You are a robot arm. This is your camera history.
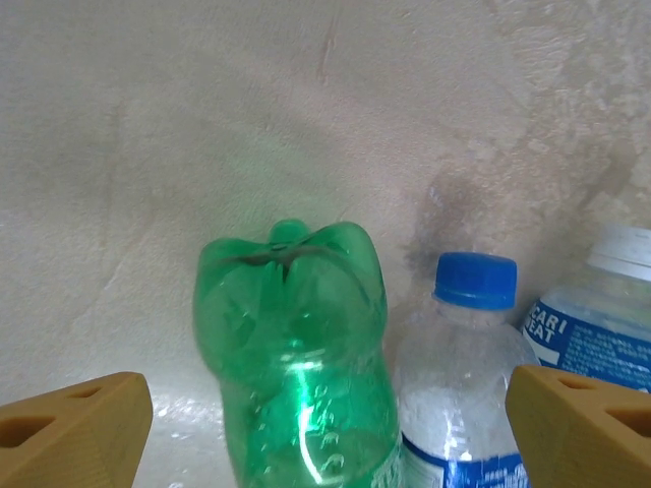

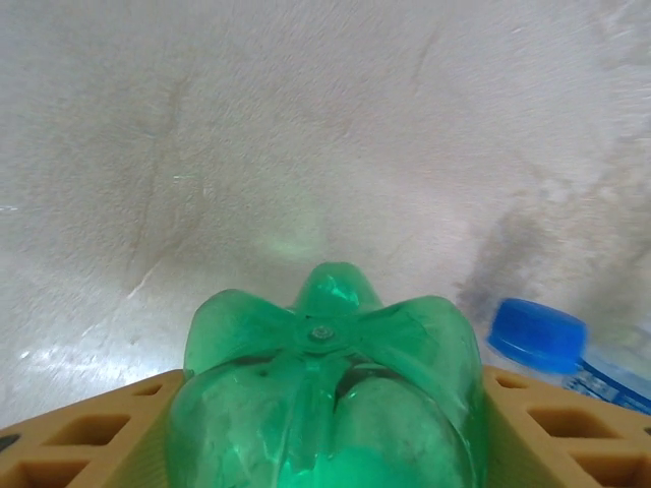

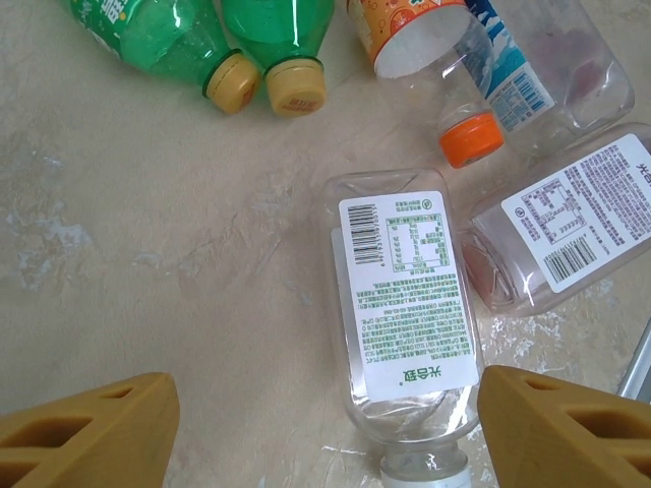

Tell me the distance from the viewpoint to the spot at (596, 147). Roughly 21.5 centimeters from the viewpoint.
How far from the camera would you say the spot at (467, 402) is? It's roughly 17.8 centimeters from the lens.
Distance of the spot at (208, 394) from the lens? 20.3 centimeters.
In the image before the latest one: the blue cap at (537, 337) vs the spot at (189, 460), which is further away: The blue cap at (537, 337), it's more distant.
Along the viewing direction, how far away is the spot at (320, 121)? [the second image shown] That's 12.0 centimeters.
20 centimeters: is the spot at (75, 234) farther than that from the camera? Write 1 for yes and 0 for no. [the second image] 0
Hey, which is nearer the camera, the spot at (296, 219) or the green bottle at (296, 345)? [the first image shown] The green bottle at (296, 345).
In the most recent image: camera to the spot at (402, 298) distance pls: The spot at (402, 298) sits about 18.4 centimeters away.
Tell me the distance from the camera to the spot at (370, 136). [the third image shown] Looks like 24.3 centimeters.
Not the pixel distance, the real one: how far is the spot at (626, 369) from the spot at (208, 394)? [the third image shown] Just about 23.9 centimeters.
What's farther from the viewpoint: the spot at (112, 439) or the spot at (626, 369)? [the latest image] The spot at (626, 369) is deeper.
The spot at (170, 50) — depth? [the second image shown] The depth is 10.1 centimeters.
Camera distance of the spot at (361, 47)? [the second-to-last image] About 11.7 centimeters.
